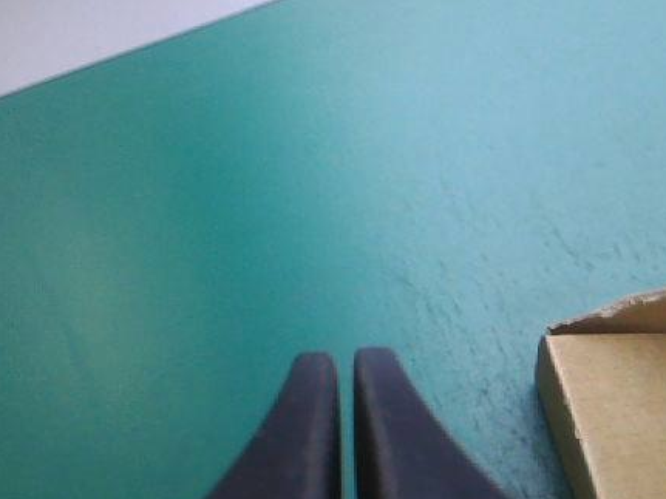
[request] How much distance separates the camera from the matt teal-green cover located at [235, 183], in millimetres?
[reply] 538
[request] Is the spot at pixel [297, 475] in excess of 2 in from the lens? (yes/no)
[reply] Yes
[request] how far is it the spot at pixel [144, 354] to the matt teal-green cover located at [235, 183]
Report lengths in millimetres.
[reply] 132
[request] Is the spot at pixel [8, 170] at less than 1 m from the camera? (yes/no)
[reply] Yes
